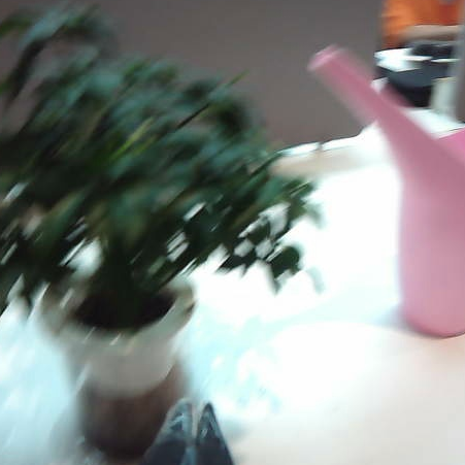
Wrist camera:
(1) does the plant at 140,160 fall within 0.05 meters of gripper tips
Solution: no
